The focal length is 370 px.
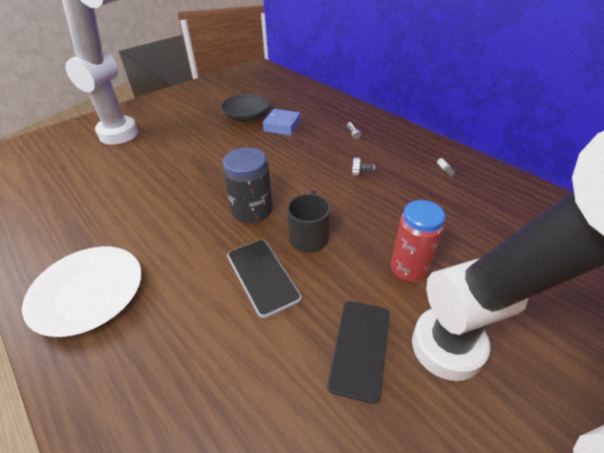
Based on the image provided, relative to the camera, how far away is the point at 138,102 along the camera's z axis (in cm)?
111.0

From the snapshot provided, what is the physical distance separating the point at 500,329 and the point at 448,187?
0.337 m

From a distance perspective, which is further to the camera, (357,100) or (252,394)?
(357,100)

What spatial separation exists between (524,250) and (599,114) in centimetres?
59.1

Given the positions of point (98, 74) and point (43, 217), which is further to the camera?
point (98, 74)

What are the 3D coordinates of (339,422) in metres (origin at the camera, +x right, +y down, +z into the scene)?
(0.047, 0.244, 0.462)

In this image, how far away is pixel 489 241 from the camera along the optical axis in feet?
2.222

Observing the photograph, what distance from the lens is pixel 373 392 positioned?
0.479 metres

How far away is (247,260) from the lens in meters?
0.645

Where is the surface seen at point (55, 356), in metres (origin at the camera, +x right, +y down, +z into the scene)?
(-0.351, 0.186, 0.532)

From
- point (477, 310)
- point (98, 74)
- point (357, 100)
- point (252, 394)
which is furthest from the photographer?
point (357, 100)

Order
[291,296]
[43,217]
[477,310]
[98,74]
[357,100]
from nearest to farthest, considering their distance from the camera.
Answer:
[477,310] < [291,296] < [43,217] < [98,74] < [357,100]

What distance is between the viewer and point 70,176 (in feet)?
2.781

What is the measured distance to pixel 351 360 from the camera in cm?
51.1

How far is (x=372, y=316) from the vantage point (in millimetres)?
560

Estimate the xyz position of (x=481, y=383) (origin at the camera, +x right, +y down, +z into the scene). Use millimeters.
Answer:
(238, 208, 493)

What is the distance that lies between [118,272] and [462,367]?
1.804 ft

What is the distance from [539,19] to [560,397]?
2.179ft

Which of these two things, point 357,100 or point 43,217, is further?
point 357,100

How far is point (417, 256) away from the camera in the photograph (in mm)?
567

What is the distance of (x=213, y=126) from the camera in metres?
0.998

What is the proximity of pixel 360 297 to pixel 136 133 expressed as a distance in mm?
732

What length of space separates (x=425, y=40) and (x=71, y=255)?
89.3 cm
